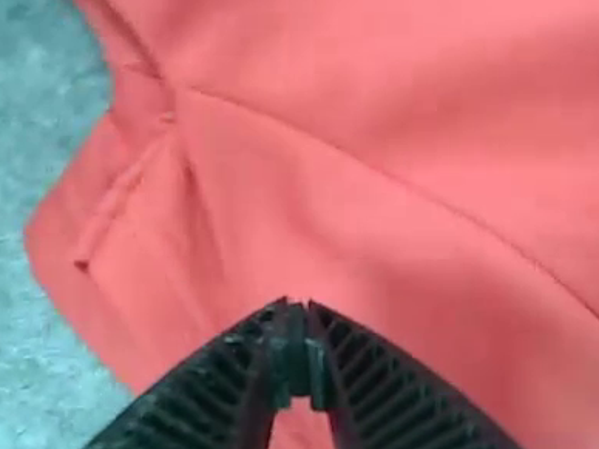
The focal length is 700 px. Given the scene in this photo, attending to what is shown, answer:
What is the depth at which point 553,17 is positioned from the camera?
0.472 ft

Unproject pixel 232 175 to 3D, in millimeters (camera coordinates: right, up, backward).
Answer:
(-14, 10, -150)

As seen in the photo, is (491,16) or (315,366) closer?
(315,366)

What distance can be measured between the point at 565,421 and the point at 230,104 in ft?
0.360

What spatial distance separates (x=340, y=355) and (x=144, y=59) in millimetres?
74

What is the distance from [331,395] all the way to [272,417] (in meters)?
0.012

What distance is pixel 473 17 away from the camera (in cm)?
14.4

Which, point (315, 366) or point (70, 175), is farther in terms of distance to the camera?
point (70, 175)

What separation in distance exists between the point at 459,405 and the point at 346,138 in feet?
0.228

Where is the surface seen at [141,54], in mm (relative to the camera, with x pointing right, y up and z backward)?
(-32, 35, -146)

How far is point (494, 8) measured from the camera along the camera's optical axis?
14.4 centimetres

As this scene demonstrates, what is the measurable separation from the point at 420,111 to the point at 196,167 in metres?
0.049

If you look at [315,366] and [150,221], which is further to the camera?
[150,221]

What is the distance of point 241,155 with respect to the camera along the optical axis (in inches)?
5.88

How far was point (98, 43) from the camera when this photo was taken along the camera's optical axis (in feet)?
0.477

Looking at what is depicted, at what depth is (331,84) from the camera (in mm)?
148

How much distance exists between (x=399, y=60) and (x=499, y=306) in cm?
6.1

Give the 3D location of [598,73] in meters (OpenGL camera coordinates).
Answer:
(0.065, 0.033, -0.149)

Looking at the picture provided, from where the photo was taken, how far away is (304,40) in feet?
0.478

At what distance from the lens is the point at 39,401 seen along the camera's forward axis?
6.59 inches

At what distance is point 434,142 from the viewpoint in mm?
153
